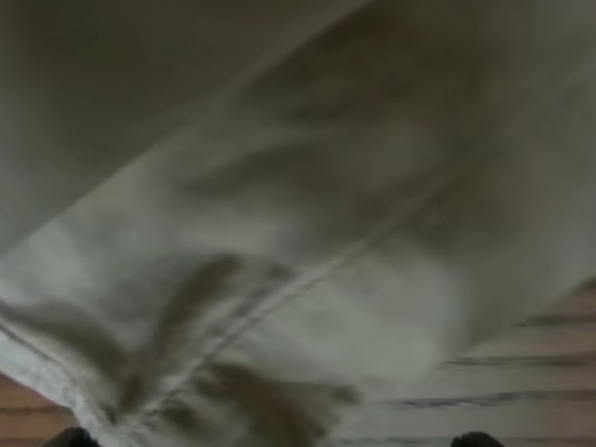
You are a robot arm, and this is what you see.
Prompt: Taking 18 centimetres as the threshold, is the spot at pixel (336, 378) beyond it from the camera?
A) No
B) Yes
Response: A

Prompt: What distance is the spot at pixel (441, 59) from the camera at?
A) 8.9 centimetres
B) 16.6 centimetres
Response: A

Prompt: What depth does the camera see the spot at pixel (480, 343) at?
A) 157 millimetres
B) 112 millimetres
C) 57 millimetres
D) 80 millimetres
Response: B

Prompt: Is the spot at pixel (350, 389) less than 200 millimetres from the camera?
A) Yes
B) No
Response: A

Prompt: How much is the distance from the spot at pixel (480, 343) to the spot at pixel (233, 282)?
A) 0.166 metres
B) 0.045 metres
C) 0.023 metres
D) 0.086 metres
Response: B

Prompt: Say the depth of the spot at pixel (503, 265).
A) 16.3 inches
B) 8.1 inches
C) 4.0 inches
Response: C

